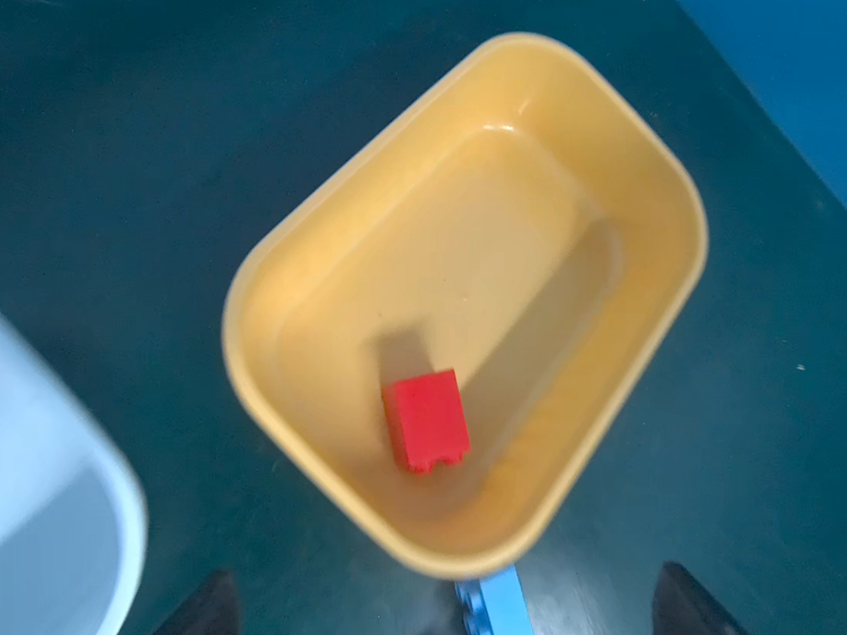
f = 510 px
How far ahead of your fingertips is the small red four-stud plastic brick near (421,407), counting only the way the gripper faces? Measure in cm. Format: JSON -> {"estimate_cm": 13.0}
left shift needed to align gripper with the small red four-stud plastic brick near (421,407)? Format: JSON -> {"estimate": true}
